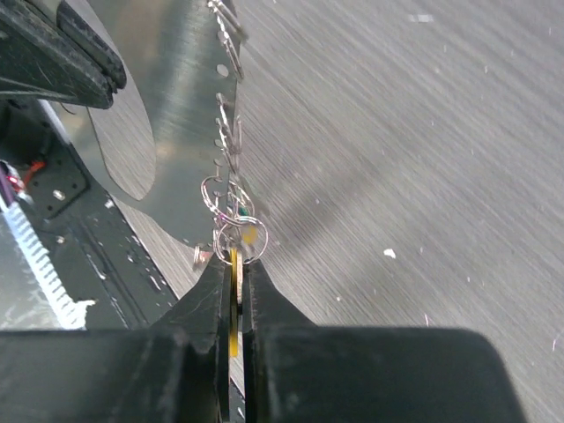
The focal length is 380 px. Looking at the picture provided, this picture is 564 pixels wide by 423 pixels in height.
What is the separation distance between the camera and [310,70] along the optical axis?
16.17 inches

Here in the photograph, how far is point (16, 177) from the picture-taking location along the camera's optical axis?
1.464 ft

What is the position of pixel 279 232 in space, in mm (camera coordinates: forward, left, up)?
(383, 3, -21)

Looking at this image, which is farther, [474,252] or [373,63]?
[373,63]

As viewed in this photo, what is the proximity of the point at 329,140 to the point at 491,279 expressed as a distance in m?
0.192

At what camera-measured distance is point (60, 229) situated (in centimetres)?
42.2

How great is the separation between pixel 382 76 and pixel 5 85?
34.4cm

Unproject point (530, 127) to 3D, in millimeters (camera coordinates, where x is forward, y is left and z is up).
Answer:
(363, -222, 76)

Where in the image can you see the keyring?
(238,221)

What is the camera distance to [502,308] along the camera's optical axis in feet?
1.108

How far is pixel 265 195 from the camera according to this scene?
0.392 metres

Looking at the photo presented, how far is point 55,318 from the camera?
40.2 cm

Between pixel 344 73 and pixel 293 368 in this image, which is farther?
pixel 344 73

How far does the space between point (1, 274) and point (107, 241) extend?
14.8 cm

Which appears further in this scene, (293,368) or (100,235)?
(100,235)

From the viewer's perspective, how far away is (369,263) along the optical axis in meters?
0.362

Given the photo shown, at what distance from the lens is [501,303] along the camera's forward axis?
33.8 cm

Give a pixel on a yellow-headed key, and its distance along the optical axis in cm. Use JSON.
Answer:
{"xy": [234, 300], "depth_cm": 9.8}

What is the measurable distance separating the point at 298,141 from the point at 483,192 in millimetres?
177
